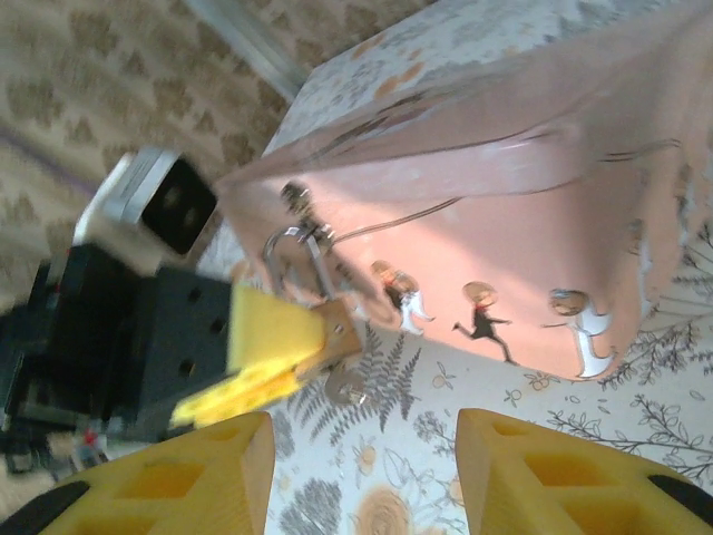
Need depth of pixel (314,319) from the camera.
17.3 centimetres.

Is pixel (205,258) farther from the camera than pixel (662,298)?
Yes.

Depth of pixel (213,486) from the viewer?
6.3 centimetres.

Please report the distance between the lens and pixel (552,350).
14.4 centimetres.

Hey, which is nearer the camera, pixel (350,95) or pixel (244,194)?
Pixel (244,194).

